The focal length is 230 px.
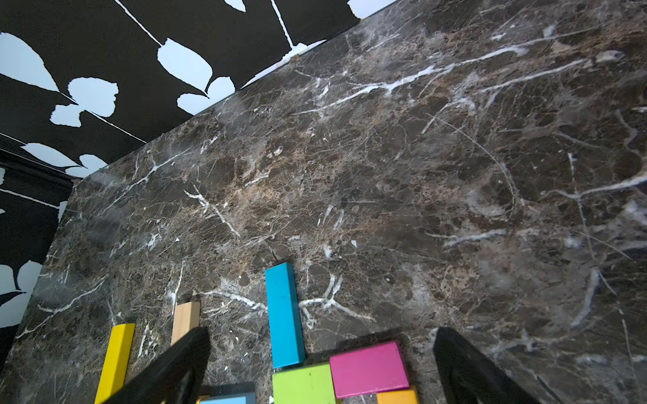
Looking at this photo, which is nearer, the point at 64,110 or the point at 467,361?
the point at 467,361

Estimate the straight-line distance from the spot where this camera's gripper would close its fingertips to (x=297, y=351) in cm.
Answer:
14.2

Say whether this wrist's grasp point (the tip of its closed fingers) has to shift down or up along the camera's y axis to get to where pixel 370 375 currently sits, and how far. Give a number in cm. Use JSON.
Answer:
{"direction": "down", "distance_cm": 7.7}

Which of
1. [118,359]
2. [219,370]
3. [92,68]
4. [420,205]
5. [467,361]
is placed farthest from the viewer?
[92,68]

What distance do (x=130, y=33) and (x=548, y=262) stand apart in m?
0.598

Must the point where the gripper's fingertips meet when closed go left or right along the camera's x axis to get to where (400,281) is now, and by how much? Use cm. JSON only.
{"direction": "right", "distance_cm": 7.3}

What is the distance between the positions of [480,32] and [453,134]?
134mm

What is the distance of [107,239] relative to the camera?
0.452 metres

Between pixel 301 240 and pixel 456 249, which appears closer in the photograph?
pixel 456 249

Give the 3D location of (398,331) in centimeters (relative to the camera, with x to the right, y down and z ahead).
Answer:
(6.8, 10.1, 19.9)

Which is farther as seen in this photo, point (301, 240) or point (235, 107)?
point (235, 107)

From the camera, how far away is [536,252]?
0.585 ft

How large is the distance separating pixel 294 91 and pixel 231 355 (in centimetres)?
35.7

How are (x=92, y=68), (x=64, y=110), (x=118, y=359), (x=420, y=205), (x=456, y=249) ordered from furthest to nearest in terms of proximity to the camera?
1. (x=64, y=110)
2. (x=92, y=68)
3. (x=118, y=359)
4. (x=420, y=205)
5. (x=456, y=249)

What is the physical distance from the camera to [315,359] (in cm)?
21.9

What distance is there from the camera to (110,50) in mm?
382

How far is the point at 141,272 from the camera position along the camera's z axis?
37.2 centimetres

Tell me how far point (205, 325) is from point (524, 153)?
385mm

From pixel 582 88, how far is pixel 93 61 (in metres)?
0.671

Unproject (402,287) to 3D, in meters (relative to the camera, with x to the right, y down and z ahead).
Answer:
(0.076, 0.068, 0.208)

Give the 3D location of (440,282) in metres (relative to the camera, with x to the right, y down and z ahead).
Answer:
(0.105, 0.061, 0.198)

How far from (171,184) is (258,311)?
0.993 feet

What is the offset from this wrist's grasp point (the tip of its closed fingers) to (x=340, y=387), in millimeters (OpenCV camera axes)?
(17, 90, 95)

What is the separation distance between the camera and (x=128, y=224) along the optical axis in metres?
0.438

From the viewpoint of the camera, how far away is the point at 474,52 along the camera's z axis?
261 mm

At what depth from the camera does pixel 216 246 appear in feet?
1.053

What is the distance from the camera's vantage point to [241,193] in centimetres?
33.8
